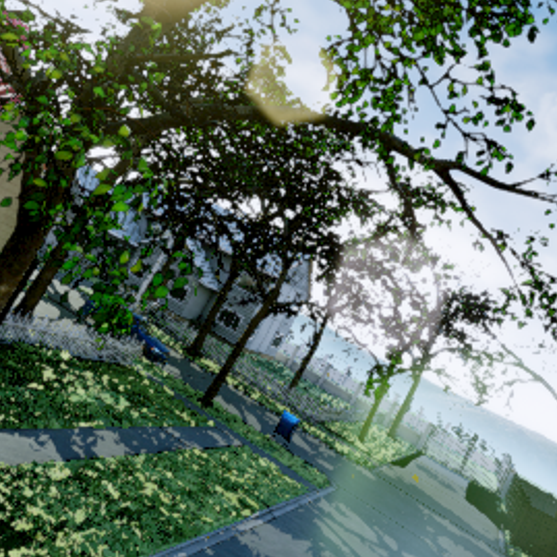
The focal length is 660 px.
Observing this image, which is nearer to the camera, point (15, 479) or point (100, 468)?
point (15, 479)

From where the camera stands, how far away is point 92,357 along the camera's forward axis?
23.6 metres

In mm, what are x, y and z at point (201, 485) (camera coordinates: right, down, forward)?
(-1792, 4926, 17754)

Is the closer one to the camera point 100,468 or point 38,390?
point 100,468

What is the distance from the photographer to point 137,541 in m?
13.0

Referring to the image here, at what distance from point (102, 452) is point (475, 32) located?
1325 centimetres

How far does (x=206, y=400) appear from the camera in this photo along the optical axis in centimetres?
2751

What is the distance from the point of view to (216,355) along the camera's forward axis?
43.4m

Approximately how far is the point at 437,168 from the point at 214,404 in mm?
21357

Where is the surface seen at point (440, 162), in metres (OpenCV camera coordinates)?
(2.16, -1.58, 8.51)

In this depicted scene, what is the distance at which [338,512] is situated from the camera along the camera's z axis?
22.9 m

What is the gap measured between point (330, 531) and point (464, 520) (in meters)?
17.4

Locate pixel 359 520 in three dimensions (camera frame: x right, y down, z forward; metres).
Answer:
(2.81, 7.74, 23.36)

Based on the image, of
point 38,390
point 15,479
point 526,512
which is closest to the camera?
point 15,479

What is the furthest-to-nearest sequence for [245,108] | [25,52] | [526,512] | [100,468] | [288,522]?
[526,512]
[288,522]
[100,468]
[245,108]
[25,52]

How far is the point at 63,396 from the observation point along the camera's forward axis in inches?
703

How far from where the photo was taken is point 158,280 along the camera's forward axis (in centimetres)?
433

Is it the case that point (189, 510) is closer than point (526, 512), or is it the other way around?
point (189, 510)

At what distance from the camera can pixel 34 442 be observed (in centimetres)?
1457

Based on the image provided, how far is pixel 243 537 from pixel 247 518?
4.54 ft

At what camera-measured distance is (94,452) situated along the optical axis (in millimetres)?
15840

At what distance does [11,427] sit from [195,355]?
80.5 feet

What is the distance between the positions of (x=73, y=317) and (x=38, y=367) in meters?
11.9
